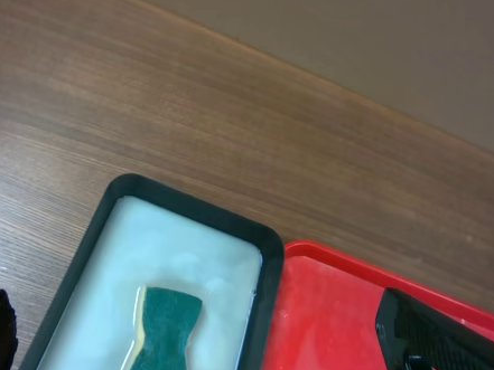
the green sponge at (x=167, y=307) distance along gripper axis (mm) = 171
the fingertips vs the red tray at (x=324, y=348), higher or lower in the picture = higher
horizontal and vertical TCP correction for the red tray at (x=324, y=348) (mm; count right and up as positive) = [130, -244]
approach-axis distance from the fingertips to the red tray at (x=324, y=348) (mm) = 185
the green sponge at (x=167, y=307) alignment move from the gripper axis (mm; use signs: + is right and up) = [-26, -173]
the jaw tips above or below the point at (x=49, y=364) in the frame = above
